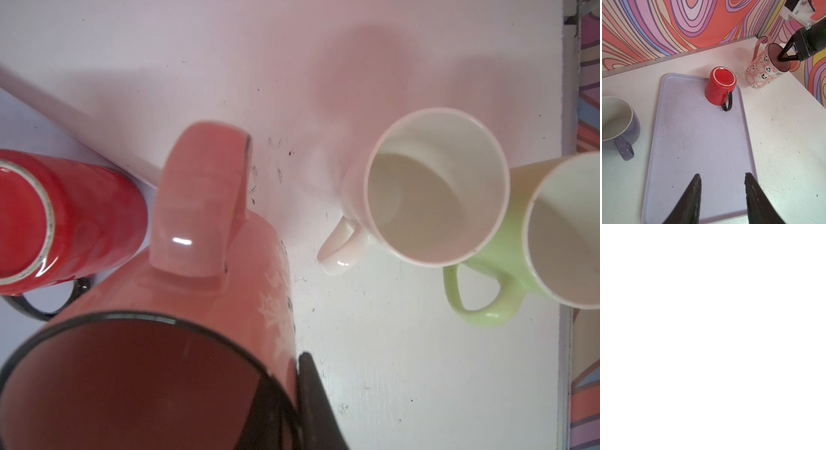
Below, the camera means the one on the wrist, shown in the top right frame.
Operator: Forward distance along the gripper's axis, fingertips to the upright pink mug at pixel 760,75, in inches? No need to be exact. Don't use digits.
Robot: Thirteen inches.
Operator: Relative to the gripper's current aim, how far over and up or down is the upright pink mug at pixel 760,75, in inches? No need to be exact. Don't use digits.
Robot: Right: five inches, then up: zero inches.
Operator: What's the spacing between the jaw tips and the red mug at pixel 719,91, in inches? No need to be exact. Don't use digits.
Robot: Eleven inches.
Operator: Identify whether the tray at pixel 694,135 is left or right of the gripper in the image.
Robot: Left.
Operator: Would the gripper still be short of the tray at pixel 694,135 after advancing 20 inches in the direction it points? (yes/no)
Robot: No.
